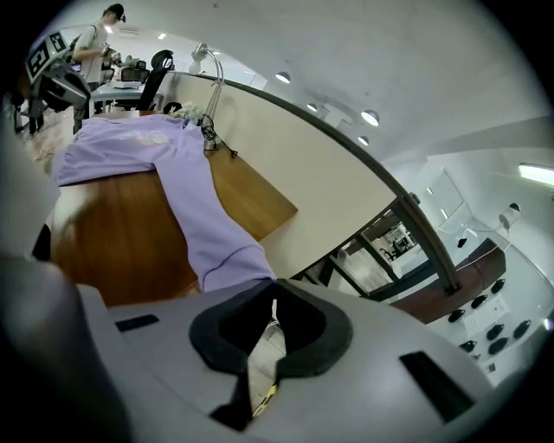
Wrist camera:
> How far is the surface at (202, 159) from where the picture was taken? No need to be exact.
roughly 35 cm
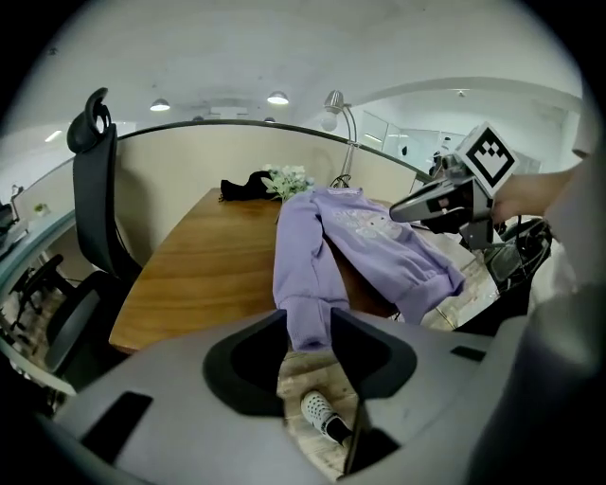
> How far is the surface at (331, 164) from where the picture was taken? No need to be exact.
roughly 62 cm
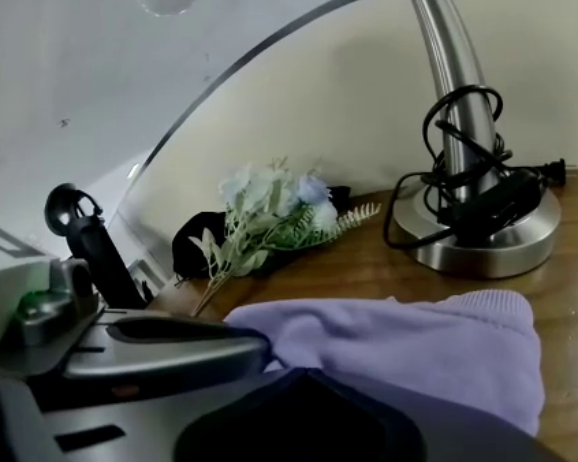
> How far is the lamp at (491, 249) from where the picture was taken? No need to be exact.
roughly 10 cm
